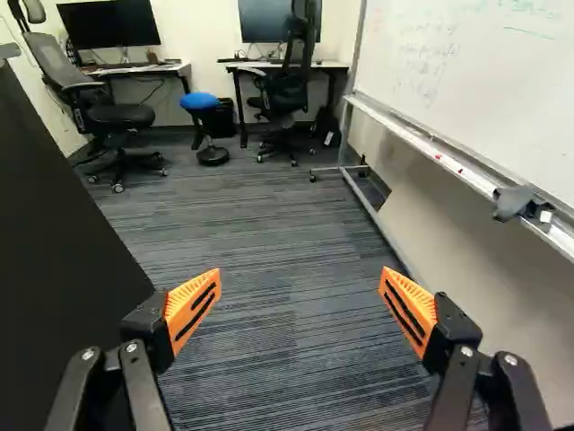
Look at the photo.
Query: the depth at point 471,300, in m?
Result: 0.87 meters.
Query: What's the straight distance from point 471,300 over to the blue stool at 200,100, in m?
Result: About 2.26 meters apart.
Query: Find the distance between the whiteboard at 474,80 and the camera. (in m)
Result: 0.66 meters or so.
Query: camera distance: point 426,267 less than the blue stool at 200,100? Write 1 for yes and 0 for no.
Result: 1
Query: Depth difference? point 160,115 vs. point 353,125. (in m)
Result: Point 160,115 sits 0.45 meters further back.
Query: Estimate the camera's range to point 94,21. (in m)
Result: Its depth is about 1.88 meters.
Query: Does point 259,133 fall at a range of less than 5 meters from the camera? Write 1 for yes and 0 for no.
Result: 1
